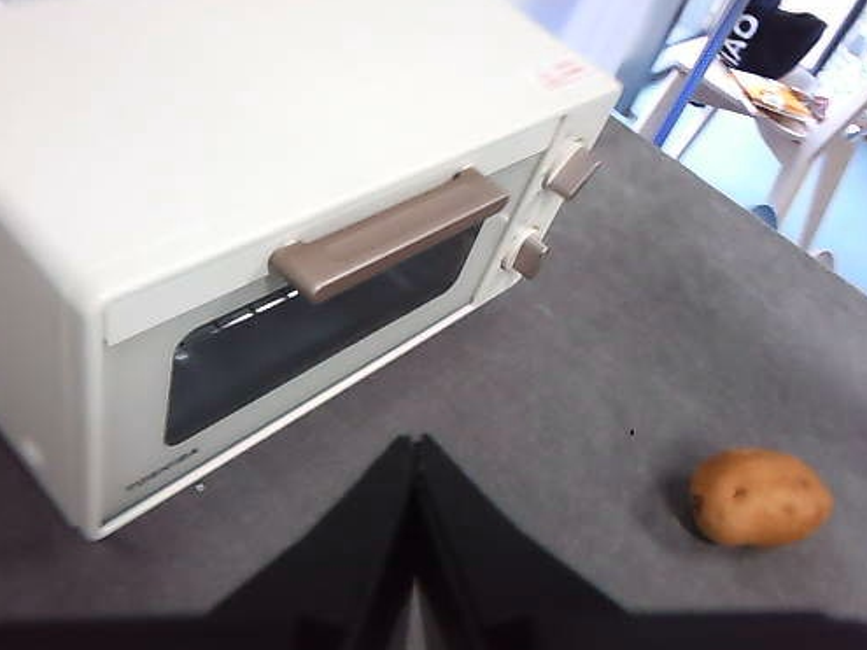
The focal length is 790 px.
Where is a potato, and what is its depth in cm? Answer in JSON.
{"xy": [755, 498], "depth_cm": 50.0}
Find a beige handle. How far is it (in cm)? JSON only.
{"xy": [323, 267], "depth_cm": 33.2}
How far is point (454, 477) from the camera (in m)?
0.11
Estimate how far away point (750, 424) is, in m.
0.62
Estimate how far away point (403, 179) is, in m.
0.37
